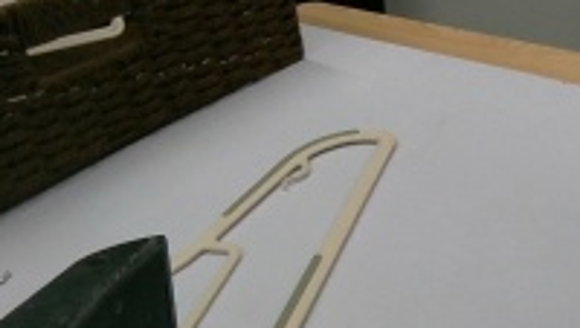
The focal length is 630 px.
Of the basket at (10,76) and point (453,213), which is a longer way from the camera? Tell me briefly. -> It would be the basket at (10,76).
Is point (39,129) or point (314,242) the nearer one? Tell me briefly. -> Point (314,242), by the look of it.
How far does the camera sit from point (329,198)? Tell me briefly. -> I'd say 402 mm.
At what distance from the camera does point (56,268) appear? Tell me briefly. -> That's 402 mm.
